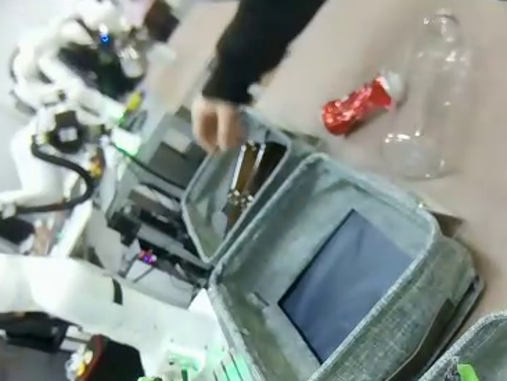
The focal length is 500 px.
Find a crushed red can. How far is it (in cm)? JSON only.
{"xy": [344, 114], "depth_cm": 70.5}
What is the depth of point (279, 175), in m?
0.694
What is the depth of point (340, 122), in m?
0.712
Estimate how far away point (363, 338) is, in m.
0.418
